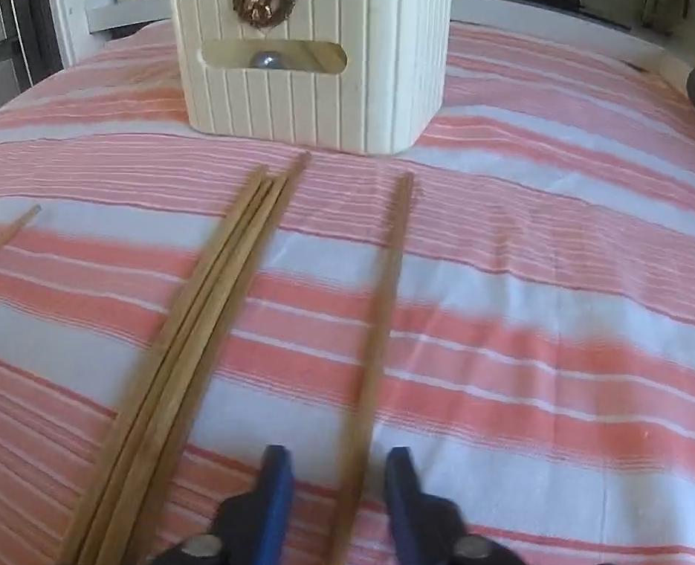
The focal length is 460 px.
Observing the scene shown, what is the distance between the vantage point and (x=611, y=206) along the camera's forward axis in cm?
23.1

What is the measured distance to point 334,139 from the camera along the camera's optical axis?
257mm

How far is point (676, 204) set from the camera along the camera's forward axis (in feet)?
0.80

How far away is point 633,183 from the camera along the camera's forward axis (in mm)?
255

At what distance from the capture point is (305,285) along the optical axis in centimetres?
17.9

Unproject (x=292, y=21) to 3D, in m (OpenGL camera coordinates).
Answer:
(-0.028, 0.141, -0.215)

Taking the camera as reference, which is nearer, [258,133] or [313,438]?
[313,438]

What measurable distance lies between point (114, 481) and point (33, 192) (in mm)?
223

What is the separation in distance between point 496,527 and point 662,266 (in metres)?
0.17

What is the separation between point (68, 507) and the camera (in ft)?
0.35

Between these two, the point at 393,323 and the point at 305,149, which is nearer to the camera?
the point at 393,323

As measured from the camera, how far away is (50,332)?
0.518 ft

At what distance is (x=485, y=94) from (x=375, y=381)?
296 mm

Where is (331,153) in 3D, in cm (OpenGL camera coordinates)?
(-0.9, 7.6, -26.0)

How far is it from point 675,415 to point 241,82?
277 mm

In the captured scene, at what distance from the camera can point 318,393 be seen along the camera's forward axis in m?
0.14

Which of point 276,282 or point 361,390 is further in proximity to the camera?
point 276,282

